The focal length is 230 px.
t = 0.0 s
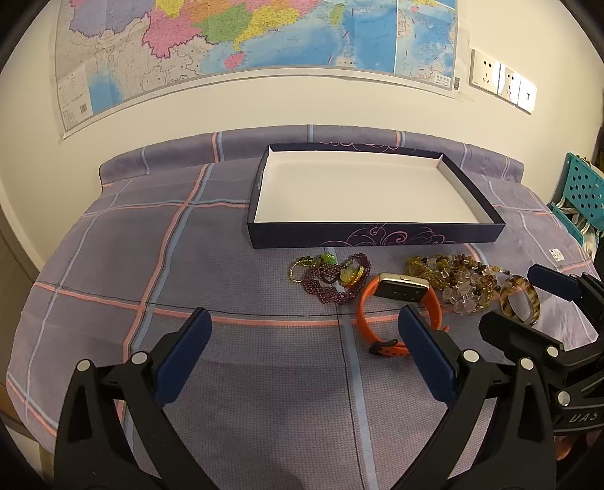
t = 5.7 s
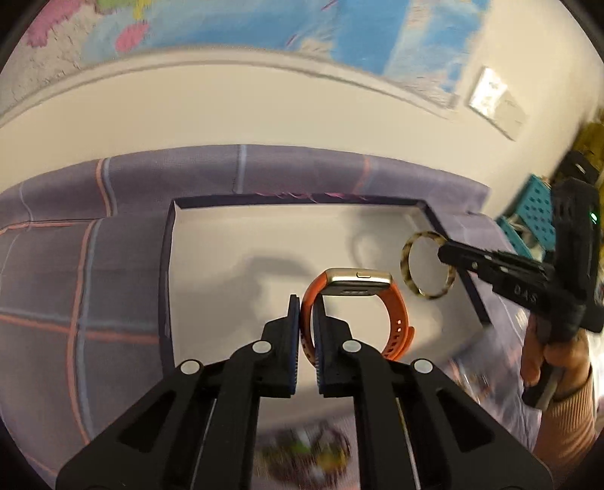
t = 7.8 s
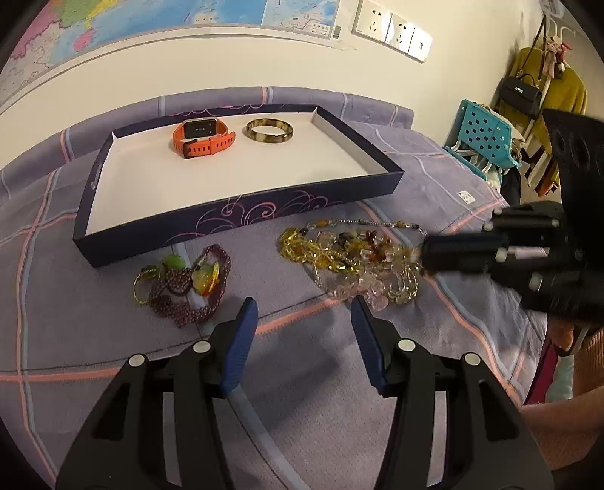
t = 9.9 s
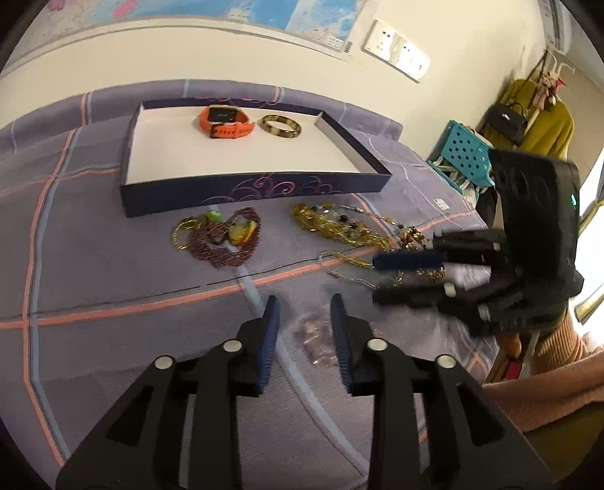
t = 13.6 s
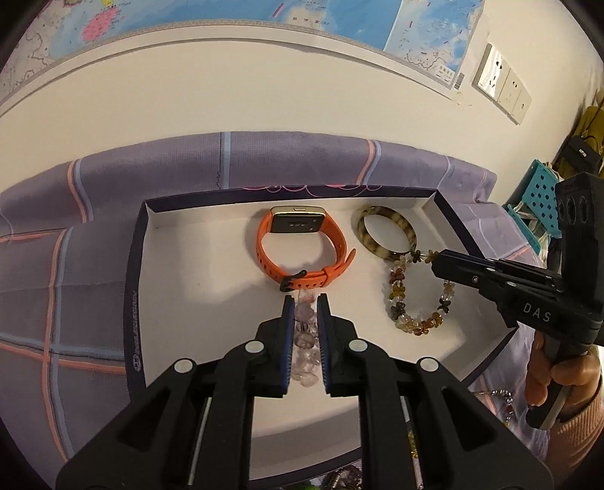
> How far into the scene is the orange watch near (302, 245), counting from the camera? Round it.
18 cm
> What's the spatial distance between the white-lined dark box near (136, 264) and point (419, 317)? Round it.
21 cm
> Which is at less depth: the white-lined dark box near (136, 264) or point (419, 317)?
The white-lined dark box near (136, 264)
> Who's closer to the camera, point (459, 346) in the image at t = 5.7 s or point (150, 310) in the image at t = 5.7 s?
Point (150, 310) in the image at t = 5.7 s
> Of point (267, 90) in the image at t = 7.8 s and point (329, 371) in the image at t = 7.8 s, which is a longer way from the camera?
Point (267, 90) in the image at t = 7.8 s
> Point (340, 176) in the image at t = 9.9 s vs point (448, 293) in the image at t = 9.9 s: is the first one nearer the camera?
No
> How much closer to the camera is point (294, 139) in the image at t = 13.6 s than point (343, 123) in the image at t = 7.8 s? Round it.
6 cm
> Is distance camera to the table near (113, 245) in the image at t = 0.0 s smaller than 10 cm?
No
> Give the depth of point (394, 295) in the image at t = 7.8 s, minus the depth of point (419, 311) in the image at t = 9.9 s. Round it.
-3 cm
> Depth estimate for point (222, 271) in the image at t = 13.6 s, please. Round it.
15 cm
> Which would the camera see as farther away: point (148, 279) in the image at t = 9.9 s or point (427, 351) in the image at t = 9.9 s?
Point (427, 351) in the image at t = 9.9 s
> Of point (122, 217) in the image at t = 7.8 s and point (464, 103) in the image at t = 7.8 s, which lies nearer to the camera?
Point (122, 217) in the image at t = 7.8 s
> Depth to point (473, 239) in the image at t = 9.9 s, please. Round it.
16 cm
